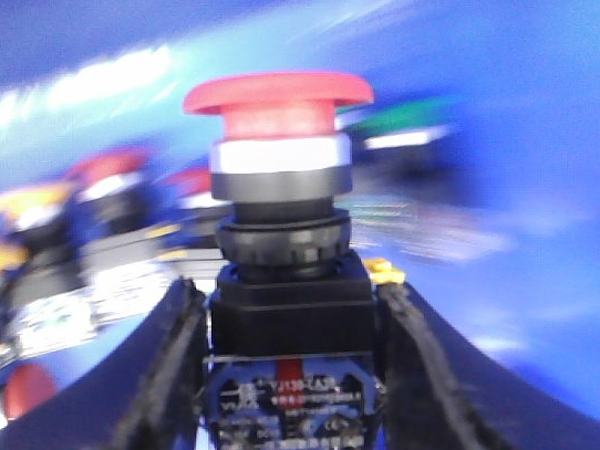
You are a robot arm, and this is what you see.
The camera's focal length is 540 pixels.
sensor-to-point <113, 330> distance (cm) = 29
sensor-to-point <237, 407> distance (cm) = 11
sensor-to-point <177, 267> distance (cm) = 27
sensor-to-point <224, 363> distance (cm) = 11
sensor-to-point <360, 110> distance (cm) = 27
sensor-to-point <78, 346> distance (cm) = 29
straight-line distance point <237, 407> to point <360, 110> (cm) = 20
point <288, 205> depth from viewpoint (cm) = 10
